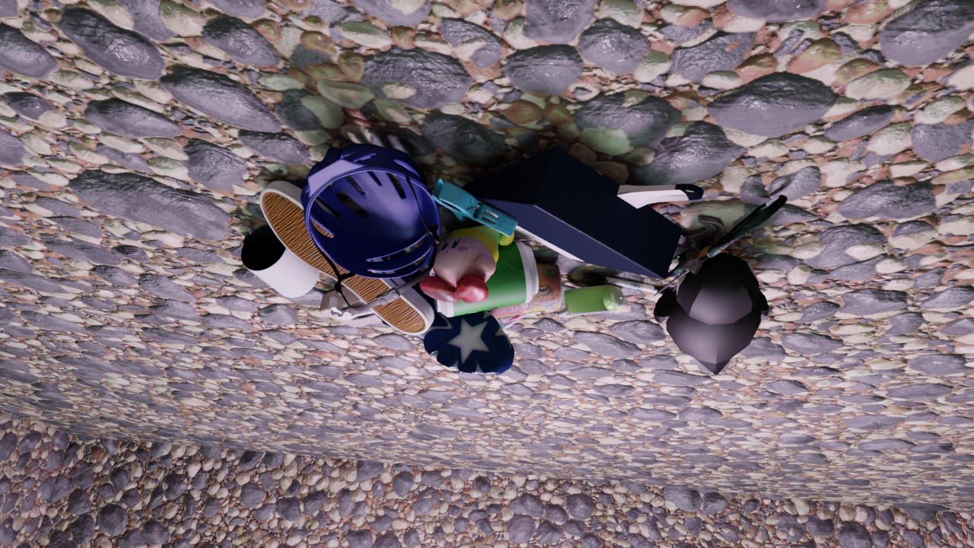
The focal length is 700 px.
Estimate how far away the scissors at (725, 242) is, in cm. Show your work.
Opposite edges: (656, 292), (786, 199)
True span across the view: about 20.1 cm
Span in pixels = sqrt((786 - 656)^2 + (292 - 199)^2) = 160 px
Depth = focal length * true span / span in pixels = 700 * 20.1 / 160 = 87.9 cm
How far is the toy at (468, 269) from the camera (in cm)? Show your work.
Opposite edges: (473, 227), (450, 302)
True span across the view: about 10.1 cm
Span in pixels = sqrt((473 - 450)^2 + (302 - 227)^2) = 78 px
Depth = focal length * true span / span in pixels = 700 * 10.1 / 78 = 90.6 cm
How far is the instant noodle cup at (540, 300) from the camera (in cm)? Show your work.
Opposite edges: (492, 309), (561, 309)
True span across the view: about 10.4 cm
Span in pixels = 561 - 492 = 69 px
Depth = focal length * true span / span in pixels = 700 * 10.4 / 69 = 105.5 cm
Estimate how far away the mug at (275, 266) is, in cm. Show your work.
Opposite edges: (246, 236), (309, 291)
True span across the view: about 12.9 cm
Span in pixels = sqrt((309 - 246)^2 + (291 - 236)^2) = 84 px
Depth = focal length * true span / span in pixels = 700 * 12.9 / 84 = 107.5 cm
